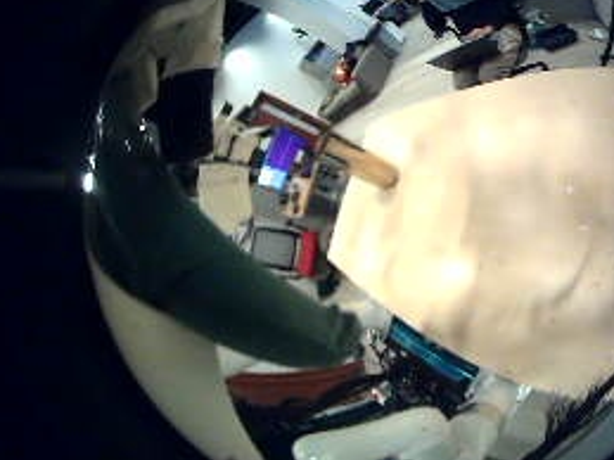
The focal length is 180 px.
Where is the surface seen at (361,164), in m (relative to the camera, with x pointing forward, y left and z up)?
(0.509, -0.154, 0.199)

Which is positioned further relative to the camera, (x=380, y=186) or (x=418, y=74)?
(x=418, y=74)

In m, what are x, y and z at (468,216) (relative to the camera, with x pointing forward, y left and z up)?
(0.283, -0.348, 0.017)

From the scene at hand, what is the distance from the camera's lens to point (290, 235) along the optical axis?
224.5cm

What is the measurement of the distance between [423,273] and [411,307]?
0.334 feet

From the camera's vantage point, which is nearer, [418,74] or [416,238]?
[416,238]

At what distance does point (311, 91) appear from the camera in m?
3.476

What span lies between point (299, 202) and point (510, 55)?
5.984 feet

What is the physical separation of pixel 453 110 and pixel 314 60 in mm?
3997

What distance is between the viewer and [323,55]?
2835 millimetres

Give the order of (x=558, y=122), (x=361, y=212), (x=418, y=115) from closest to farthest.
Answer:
(x=558, y=122) → (x=418, y=115) → (x=361, y=212)

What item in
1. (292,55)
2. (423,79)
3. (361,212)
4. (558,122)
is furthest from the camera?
(292,55)

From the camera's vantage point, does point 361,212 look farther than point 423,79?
No

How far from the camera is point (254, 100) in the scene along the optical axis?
3.311m

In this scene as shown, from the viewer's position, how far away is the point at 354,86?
225.4 centimetres

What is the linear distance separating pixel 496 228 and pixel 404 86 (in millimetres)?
2510

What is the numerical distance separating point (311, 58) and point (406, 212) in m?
4.163

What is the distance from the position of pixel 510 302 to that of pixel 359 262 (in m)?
0.533

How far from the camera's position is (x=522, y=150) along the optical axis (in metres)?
0.149

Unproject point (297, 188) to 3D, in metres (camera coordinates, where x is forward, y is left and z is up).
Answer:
(1.933, 0.111, 0.420)

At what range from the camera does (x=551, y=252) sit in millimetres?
104

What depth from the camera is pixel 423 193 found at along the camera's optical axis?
16.79 inches

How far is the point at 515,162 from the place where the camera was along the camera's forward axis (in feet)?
0.553
